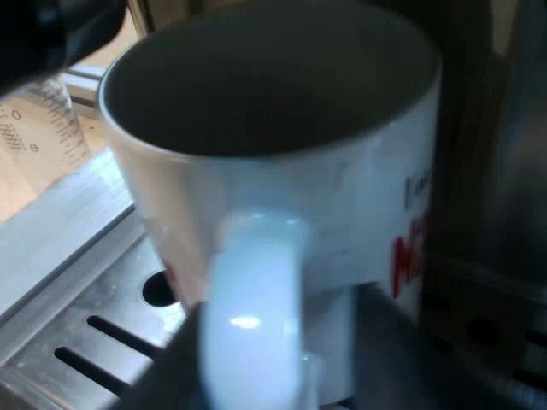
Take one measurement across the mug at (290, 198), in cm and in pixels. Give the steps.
Real size ≈ 6.9 cm
Edges: (158, 250), (434, 143)
Apparent size = √((434 - 158)² + (250 - 143)²) = 296 px
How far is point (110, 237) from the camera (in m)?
0.24
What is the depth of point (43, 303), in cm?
20.8
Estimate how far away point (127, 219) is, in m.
0.24
